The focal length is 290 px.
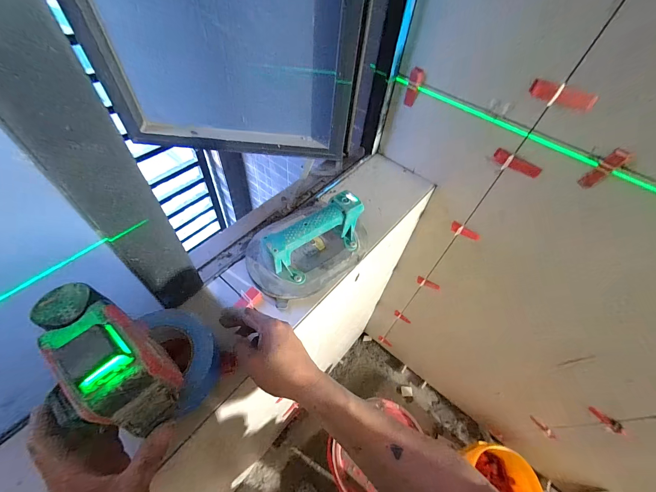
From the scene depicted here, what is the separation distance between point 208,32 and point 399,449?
75.8cm

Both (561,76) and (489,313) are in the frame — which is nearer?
(561,76)

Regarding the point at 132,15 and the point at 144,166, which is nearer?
the point at 132,15

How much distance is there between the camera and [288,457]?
1.177m

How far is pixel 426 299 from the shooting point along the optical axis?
1.260m

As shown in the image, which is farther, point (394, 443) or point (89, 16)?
point (89, 16)

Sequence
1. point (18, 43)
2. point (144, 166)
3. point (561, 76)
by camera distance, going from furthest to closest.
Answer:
point (144, 166) > point (561, 76) > point (18, 43)

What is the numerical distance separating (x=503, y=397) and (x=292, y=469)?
0.923m

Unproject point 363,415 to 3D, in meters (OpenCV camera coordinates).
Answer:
(0.040, 0.193, 0.325)

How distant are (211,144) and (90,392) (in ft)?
2.131

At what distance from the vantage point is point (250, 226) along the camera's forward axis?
0.604 meters

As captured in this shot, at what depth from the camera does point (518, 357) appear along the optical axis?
1082mm

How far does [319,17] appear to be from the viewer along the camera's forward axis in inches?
20.46

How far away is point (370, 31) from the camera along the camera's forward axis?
22.36 inches

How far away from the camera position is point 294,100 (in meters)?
0.642

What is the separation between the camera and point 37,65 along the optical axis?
0.637 ft

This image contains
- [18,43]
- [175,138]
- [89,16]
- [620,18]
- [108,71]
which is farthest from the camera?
[175,138]

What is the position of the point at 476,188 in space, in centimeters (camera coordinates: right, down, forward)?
(33.5, -12.9, 64.4)

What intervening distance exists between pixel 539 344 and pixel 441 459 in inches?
36.08

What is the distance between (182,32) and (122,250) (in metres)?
0.484

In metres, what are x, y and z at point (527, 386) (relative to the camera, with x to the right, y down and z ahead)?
(0.764, 0.538, 1.093)

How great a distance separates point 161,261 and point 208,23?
1.585 feet

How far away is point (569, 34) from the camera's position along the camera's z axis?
1.495 ft
